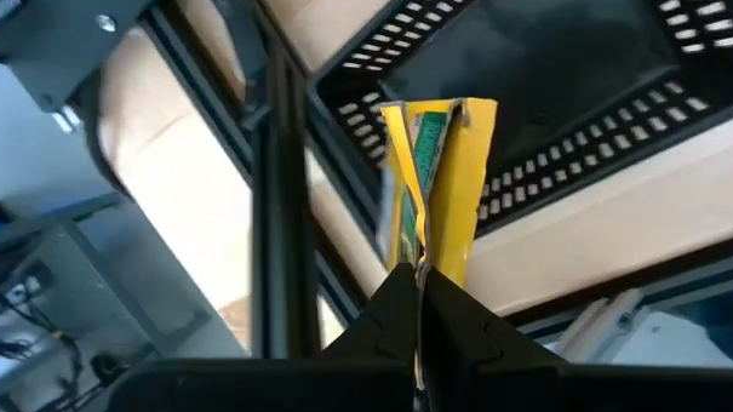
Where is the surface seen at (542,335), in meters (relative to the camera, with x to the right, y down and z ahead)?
(0.124, 0.091, 0.272)

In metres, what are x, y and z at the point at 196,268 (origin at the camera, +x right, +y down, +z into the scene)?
(-0.154, 0.057, 0.358)

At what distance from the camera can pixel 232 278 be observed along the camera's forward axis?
0.349 m

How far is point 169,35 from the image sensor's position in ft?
0.864

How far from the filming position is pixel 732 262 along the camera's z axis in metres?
0.232

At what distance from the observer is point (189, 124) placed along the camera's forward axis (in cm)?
29.4

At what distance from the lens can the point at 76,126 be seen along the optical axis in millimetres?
317

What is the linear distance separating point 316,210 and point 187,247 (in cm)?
13.6

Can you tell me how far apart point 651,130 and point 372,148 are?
0.150 meters

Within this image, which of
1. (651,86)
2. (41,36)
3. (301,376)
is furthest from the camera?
(41,36)

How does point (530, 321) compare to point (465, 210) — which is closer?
point (465, 210)

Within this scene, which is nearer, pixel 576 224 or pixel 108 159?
pixel 576 224

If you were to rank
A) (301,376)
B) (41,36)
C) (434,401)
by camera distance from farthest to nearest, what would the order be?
(41,36)
(434,401)
(301,376)

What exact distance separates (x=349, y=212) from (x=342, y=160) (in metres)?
0.038

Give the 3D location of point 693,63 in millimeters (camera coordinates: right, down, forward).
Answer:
(166, -72, 195)

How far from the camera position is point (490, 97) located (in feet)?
0.773

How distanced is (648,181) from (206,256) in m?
0.338

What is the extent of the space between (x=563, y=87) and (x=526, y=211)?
7.4 cm

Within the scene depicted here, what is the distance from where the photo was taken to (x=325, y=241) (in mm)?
308

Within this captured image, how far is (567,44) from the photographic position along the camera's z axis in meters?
0.214

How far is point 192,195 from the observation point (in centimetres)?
32.5

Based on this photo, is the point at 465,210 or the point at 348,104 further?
the point at 348,104

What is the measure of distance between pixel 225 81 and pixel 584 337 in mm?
295
